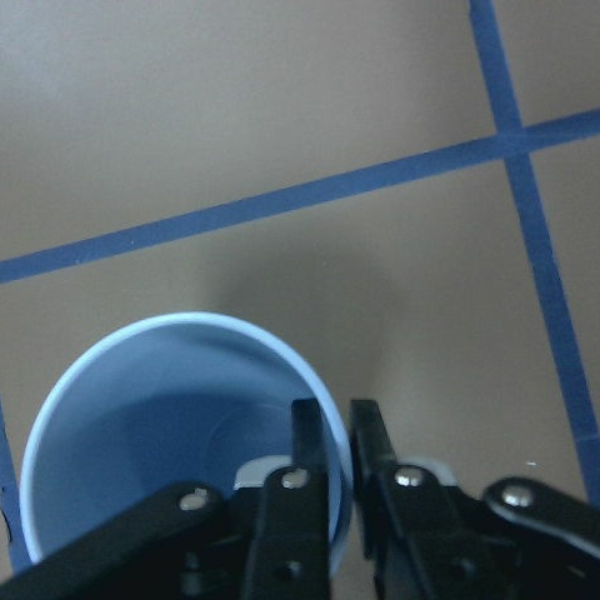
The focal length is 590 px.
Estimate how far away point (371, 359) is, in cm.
23.4
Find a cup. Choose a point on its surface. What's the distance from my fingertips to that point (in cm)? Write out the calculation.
Where the fingertips would meet: at (335, 440), depth ≈ 15.9 cm
Cup: at (181, 396), depth ≈ 19.9 cm
Ahead = object depth - fingertip depth = 19.9 - 15.9 = 4.0 cm
Right of the fingertips ≈ -4.9 cm
Down from the fingertips ≈ -0.5 cm
Distance = √(ahead² + right² + down²) = √(4.0² + (-4.9)² + (-0.5)²) = 6.3 cm
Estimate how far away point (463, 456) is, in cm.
22.9
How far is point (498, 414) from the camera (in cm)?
22.7
